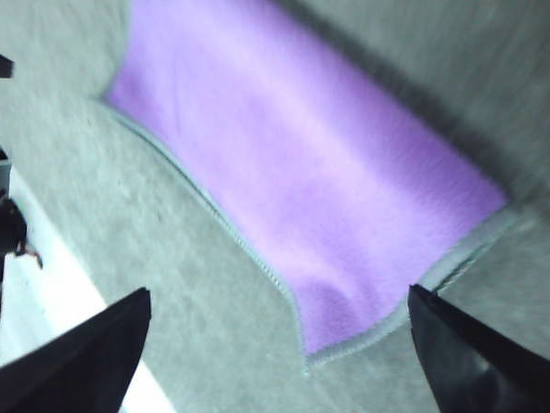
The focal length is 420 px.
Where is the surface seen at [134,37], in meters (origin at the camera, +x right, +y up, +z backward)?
(-0.086, 0.104, -0.258)

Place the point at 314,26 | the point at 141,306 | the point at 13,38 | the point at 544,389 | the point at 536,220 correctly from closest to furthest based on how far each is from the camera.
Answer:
the point at 544,389 < the point at 141,306 < the point at 536,220 < the point at 314,26 < the point at 13,38

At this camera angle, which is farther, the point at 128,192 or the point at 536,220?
the point at 128,192

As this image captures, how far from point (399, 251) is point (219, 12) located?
0.458 feet

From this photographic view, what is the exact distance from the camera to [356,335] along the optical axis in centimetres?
18.8

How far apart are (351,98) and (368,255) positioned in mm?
67

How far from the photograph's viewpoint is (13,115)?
1.523 ft

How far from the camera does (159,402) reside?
37.6 cm

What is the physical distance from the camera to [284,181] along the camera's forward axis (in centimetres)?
20.7

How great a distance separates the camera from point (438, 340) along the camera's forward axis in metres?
0.104

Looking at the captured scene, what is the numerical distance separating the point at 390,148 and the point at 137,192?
22.0 cm

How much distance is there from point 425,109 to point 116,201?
0.268 metres

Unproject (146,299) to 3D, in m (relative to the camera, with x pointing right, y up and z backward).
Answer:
(-0.036, -0.026, -0.118)

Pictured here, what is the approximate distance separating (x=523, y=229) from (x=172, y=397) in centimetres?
30.9

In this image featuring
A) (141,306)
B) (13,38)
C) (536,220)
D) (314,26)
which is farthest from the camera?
(13,38)

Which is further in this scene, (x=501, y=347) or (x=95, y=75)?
(x=95, y=75)

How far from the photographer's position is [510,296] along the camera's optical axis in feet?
0.518

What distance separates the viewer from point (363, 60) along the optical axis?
0.176m

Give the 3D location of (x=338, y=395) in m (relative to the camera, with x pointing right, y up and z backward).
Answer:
(0.034, -0.102, -0.229)

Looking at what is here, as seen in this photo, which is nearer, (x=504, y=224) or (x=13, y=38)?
(x=504, y=224)

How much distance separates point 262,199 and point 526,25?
134 mm

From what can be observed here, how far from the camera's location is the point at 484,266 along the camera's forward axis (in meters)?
0.162

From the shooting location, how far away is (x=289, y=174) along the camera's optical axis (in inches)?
8.02
